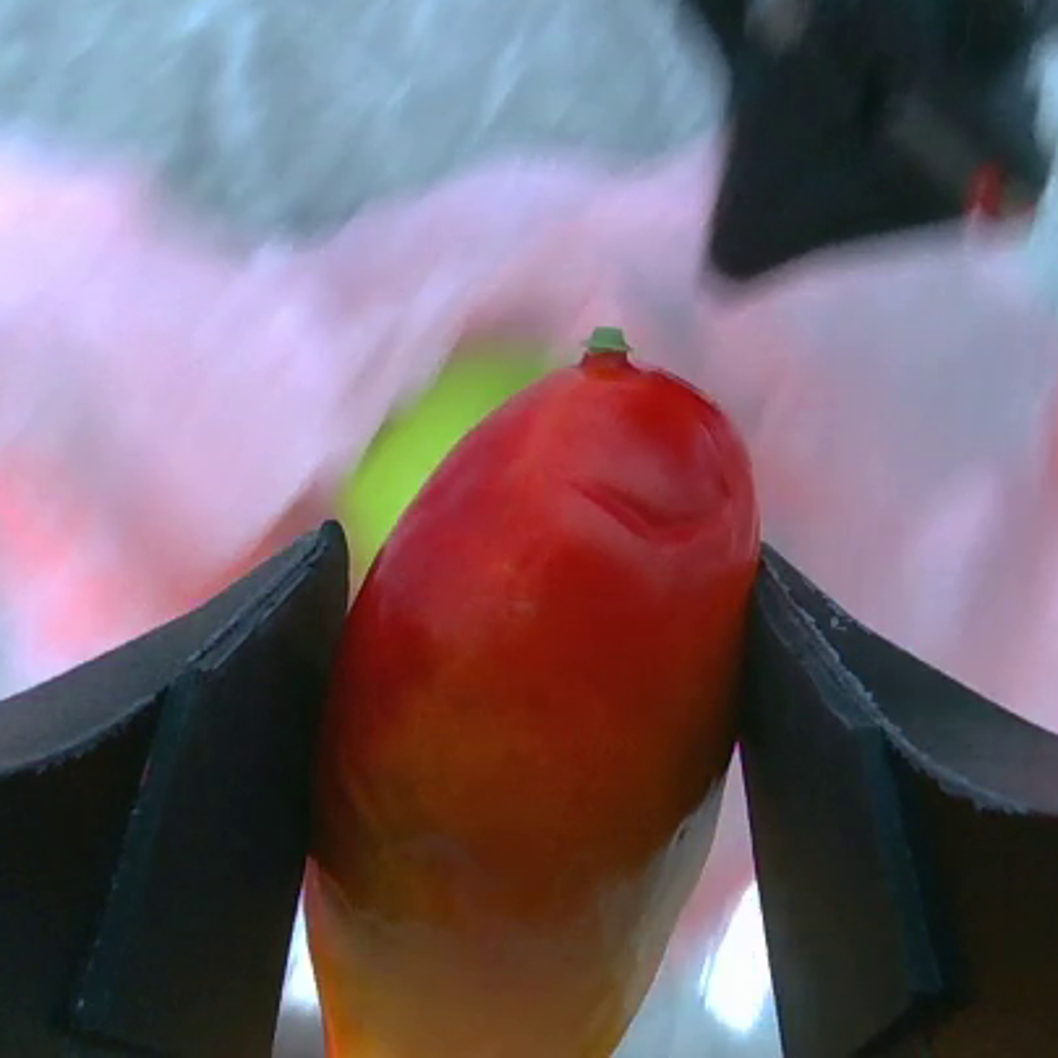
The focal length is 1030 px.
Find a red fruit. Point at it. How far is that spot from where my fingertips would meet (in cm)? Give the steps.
Where the fingertips would meet: at (540, 559), depth ≈ 14.9 cm
Red fruit: at (529, 717), depth ≈ 10.7 cm
Forward = object depth - fingertip depth = 10.7 - 14.9 = -4.2 cm
Right of the fingertips ≈ 0.0 cm
Down from the fingertips ≈ 1.2 cm
Straight-line distance = √(forward² + right² + down²) = √((-4.2)² + 0.0² + 1.2²) = 4.4 cm
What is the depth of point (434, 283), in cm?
40.7
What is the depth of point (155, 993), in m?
0.08
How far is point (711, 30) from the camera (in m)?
0.20
